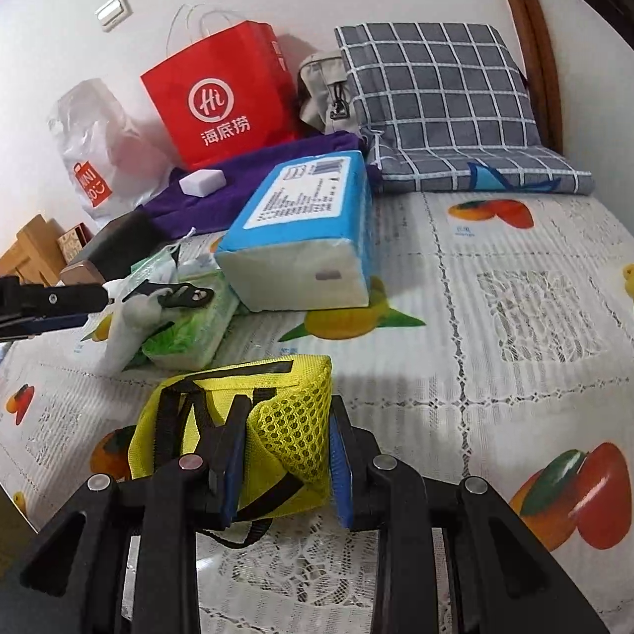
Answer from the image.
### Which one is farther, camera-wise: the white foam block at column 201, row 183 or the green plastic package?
white foam block

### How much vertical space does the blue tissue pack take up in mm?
60

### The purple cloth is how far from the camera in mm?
356

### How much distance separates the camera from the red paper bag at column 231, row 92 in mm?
393

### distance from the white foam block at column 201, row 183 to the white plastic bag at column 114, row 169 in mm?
199

